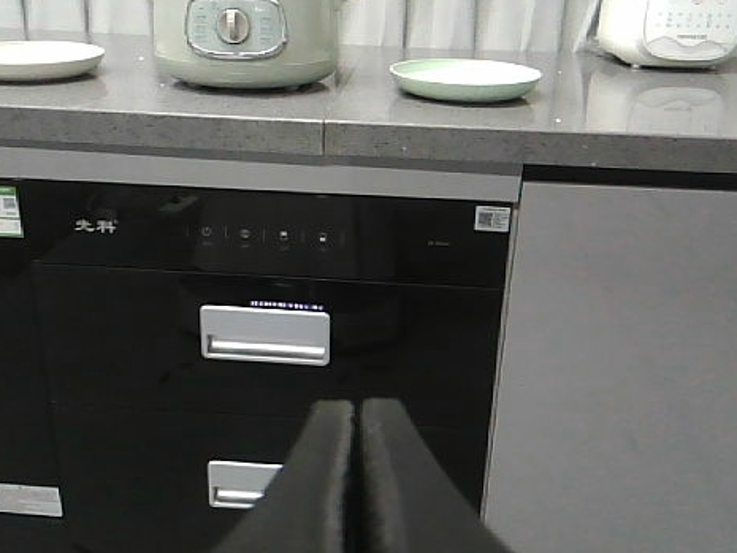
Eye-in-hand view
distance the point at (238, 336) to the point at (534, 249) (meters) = 0.387
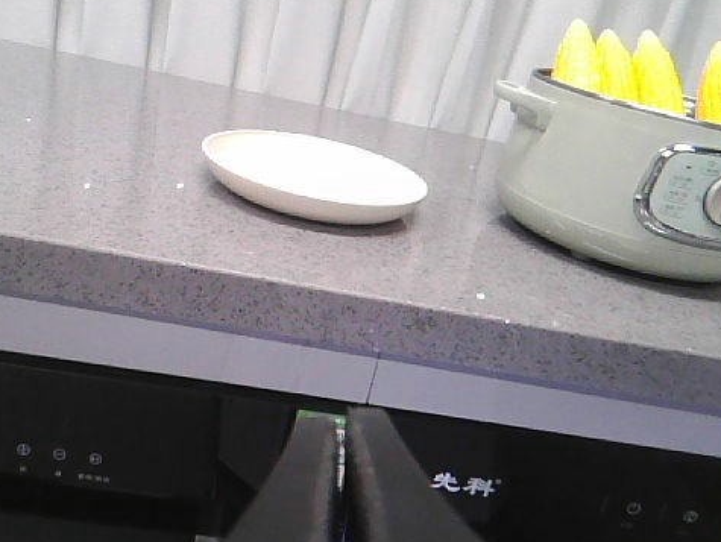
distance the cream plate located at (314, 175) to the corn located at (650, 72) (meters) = 0.343
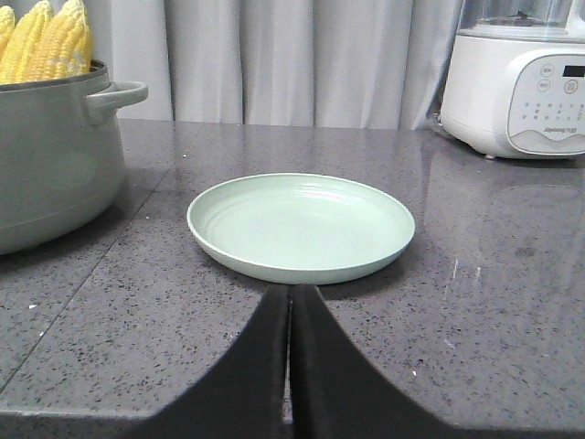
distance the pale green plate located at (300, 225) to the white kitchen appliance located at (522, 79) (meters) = 0.377
